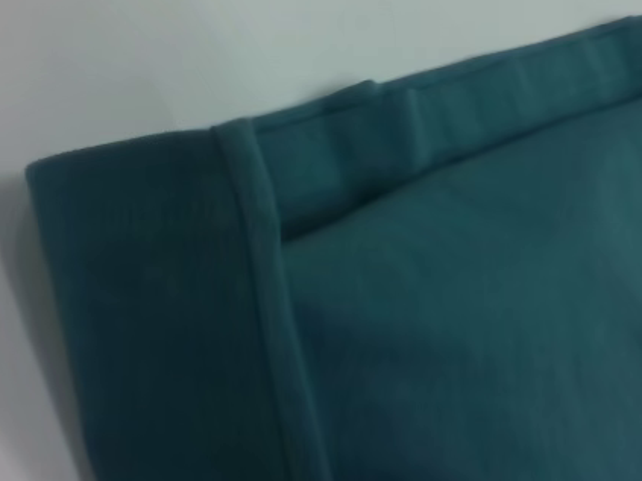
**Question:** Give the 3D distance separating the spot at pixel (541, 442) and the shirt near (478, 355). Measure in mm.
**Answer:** Approximately 30 mm.

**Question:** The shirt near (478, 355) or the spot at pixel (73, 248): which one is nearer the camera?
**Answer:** The spot at pixel (73, 248).

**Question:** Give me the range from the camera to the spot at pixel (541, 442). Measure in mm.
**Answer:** Approximately 246 mm.

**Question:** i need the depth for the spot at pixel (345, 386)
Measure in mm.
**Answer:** Approximately 211 mm.

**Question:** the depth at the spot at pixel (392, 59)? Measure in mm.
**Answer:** Approximately 308 mm.

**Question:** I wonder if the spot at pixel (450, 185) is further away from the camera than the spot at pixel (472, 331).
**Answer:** Yes.

